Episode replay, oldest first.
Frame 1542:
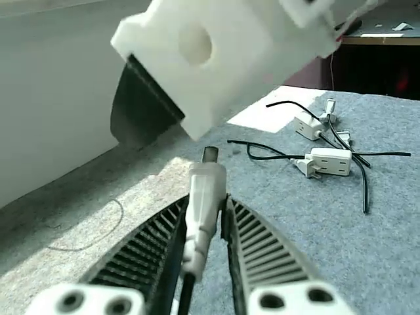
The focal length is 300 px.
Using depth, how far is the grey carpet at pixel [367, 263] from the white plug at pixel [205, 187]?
9.9 in
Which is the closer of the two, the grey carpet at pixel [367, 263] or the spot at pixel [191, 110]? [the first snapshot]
the spot at pixel [191, 110]
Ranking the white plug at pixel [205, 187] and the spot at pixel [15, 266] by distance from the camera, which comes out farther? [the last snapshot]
the spot at pixel [15, 266]
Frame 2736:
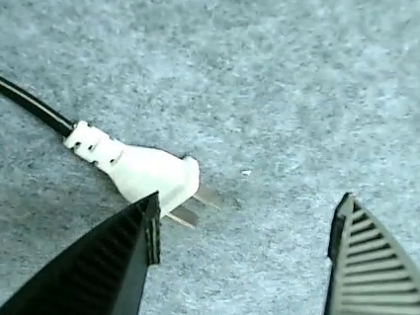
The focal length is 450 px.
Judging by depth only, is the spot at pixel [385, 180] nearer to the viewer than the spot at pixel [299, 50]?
no
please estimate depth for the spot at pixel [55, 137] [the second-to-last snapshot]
19.2 in
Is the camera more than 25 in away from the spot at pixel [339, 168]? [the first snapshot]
no
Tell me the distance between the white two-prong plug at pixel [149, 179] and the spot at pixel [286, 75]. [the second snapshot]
2.1 in
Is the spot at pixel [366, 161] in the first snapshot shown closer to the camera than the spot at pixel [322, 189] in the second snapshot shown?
no
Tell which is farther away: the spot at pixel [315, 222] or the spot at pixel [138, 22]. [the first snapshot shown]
the spot at pixel [315, 222]
